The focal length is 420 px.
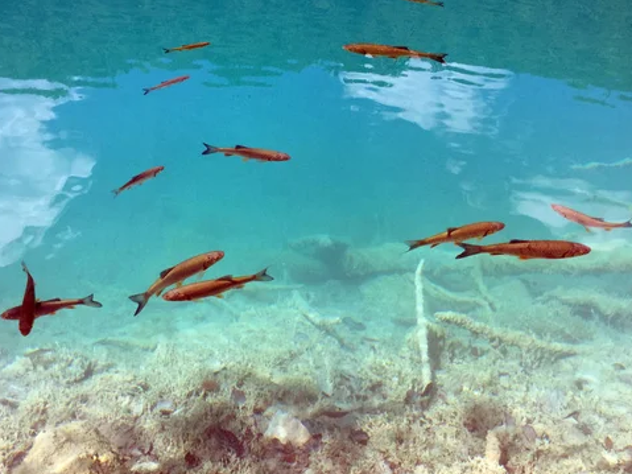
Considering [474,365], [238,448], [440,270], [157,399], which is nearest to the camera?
[238,448]

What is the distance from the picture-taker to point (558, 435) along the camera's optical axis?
14.2 feet

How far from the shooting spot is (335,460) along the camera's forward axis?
12.3 ft

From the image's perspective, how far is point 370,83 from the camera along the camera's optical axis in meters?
20.2

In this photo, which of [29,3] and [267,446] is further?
[29,3]

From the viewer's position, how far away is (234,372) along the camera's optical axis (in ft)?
15.7

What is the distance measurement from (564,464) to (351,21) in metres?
18.2

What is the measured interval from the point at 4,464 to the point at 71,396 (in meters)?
1.21

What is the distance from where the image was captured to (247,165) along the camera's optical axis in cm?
2480

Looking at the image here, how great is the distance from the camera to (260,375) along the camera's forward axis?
4.83 metres

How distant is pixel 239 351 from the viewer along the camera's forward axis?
6.95 metres

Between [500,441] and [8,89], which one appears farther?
[8,89]

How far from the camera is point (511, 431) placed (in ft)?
13.9

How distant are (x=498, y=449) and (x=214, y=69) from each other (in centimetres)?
1938

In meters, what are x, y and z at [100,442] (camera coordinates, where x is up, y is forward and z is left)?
(-1.63, 3.44, 1.72)

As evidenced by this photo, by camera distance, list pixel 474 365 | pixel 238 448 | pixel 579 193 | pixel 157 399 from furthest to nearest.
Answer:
pixel 579 193
pixel 474 365
pixel 157 399
pixel 238 448

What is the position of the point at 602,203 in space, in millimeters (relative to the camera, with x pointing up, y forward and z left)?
(1163, 14437, -9856)

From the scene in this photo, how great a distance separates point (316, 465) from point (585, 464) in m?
2.47

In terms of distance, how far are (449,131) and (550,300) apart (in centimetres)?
1130

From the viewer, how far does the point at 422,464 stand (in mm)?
3858

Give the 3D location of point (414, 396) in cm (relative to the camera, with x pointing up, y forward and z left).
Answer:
(-187, 508, -117)

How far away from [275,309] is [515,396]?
6871 millimetres

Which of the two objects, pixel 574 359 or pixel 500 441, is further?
pixel 574 359
